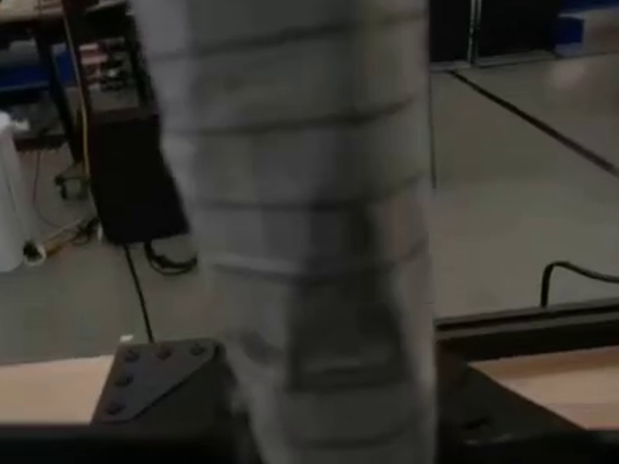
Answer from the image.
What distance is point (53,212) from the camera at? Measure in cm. 259.4
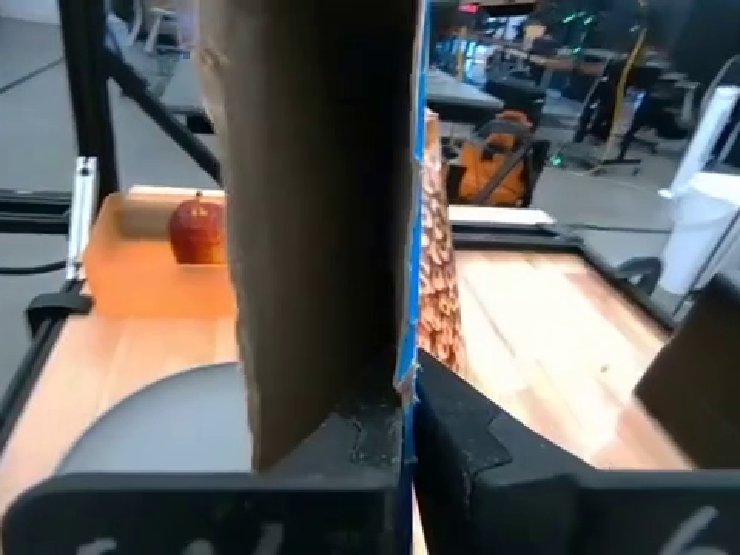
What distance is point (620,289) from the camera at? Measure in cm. 74.5
